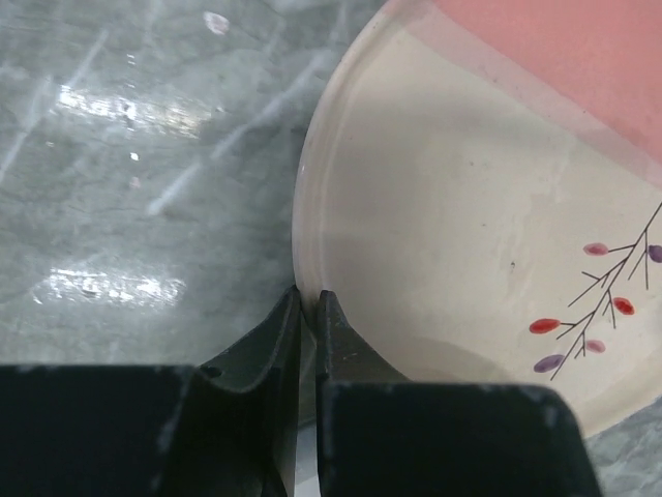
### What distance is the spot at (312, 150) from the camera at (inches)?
That's 6 in.

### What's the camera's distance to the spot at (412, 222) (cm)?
I'd say 15 cm.

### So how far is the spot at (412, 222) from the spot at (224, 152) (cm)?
Approximately 7 cm.

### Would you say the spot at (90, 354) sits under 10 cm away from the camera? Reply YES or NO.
NO.

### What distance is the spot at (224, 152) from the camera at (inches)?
The spot at (224, 152) sits about 6 in away.

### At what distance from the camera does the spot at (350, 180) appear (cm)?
About 14 cm from the camera.

